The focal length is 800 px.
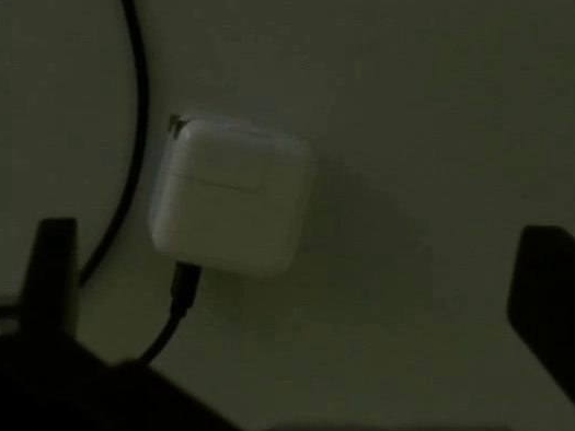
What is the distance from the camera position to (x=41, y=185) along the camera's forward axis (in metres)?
0.264

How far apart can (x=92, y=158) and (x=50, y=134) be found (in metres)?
0.016

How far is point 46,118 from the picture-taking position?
0.850 feet

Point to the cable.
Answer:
(141, 93)

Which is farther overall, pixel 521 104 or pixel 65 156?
pixel 521 104

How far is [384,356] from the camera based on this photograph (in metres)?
0.314

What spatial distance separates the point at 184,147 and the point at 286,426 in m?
0.126

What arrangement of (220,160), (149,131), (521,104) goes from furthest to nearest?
(521,104)
(149,131)
(220,160)

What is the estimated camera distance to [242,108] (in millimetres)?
276

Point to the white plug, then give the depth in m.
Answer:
(232, 195), 0.248 m

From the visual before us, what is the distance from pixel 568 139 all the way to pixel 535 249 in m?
0.160

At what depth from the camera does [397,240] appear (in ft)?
0.993

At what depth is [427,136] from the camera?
0.969ft

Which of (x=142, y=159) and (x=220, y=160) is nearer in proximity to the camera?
(x=220, y=160)

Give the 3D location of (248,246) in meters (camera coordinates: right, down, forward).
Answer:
(-0.013, 0.010, 0.255)

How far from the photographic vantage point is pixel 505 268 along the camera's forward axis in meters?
0.317

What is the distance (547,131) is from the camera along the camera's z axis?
30.6 cm

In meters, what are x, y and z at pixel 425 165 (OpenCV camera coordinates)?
(0.048, -0.018, 0.298)

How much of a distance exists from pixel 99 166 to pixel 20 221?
0.033 metres
